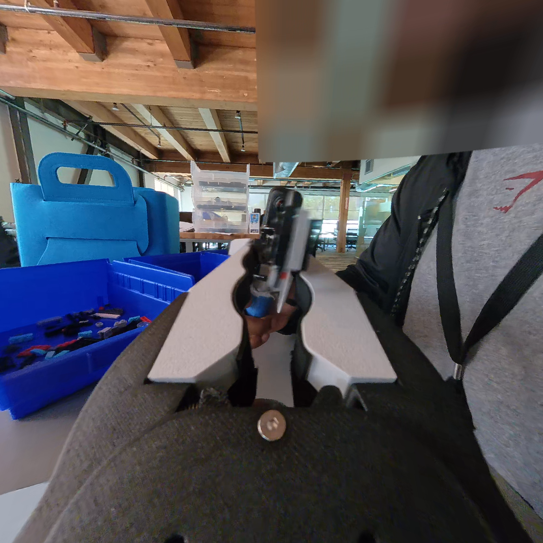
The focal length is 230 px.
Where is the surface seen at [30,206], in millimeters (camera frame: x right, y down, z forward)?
(-536, -145, 507)

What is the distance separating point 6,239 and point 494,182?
305.9 centimetres

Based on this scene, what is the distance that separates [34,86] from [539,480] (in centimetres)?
532.1

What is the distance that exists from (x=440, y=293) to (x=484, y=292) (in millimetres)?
47

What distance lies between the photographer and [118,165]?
0.513m

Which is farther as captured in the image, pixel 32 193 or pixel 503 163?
pixel 32 193

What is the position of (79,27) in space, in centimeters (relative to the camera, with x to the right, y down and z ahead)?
(-230.1, -292.8, 273.2)

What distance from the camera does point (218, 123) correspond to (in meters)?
4.915

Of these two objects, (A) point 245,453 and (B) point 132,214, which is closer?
(A) point 245,453

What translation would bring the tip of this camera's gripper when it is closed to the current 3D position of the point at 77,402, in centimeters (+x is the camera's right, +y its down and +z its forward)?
(-20.1, 15.1, 8.3)

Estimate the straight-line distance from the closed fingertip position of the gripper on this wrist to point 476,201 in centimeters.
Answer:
21.6

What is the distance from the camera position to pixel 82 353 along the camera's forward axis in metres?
0.232

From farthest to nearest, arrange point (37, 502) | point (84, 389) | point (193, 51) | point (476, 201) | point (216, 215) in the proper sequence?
point (193, 51) > point (216, 215) > point (84, 389) > point (476, 201) > point (37, 502)

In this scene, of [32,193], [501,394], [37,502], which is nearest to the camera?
[37,502]

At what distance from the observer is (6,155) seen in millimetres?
3587

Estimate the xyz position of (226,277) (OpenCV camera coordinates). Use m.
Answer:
(-0.020, 0.003, 0.103)

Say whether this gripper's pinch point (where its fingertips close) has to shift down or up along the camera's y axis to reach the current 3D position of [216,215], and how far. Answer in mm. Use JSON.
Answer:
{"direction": "up", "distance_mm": 408}

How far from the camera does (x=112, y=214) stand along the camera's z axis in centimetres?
53.7

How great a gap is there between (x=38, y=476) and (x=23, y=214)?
1.911 feet

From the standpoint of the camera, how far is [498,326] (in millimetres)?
180

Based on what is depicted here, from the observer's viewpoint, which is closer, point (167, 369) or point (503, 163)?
point (167, 369)

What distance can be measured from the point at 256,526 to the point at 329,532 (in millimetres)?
12

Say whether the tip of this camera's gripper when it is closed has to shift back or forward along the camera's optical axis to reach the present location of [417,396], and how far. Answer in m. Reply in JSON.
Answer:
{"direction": "back", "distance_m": 0.093}

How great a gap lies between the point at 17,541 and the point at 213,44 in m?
4.541

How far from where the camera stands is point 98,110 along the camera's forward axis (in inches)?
182.47

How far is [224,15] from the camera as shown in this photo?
8.833 feet

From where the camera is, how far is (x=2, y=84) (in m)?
3.123
